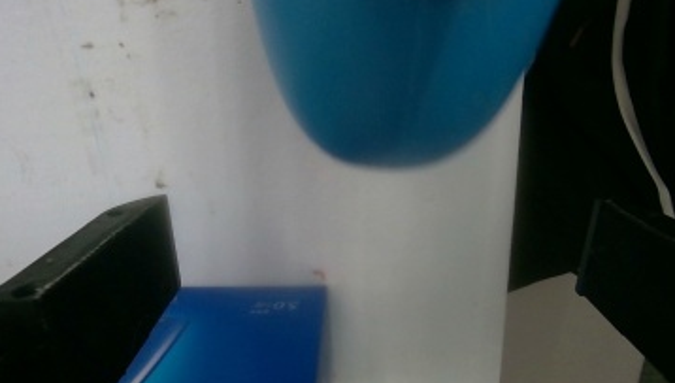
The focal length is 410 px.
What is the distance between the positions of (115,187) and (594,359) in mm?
1272

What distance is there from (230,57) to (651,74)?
13.07 inches

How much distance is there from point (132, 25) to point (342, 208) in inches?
7.35

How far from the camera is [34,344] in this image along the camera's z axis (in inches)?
2.35

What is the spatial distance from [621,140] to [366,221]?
253 mm

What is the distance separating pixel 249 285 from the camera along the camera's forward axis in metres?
0.322

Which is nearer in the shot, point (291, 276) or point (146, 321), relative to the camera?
point (146, 321)

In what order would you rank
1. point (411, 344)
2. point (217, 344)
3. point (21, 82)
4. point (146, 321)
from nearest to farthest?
point (146, 321), point (217, 344), point (21, 82), point (411, 344)

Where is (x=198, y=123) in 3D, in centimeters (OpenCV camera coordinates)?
(-9.7, -4.7, 28.6)

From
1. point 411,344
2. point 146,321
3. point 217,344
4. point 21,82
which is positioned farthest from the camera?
point 411,344

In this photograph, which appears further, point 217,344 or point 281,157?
point 281,157

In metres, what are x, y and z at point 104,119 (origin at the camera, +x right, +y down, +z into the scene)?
(-0.164, -0.050, 0.287)

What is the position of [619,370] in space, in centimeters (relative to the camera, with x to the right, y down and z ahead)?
(77.9, 49.6, 111.8)

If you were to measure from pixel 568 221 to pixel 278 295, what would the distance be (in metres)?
0.297

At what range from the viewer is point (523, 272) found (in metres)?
0.449

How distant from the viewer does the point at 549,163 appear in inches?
15.46

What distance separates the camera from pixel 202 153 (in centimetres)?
29.2

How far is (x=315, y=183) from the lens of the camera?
0.297 metres

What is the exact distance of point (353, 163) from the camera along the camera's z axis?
0.947 ft

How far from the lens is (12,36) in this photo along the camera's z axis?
0.272 metres

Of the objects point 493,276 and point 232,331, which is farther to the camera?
point 493,276

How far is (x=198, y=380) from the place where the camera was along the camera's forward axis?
223 millimetres
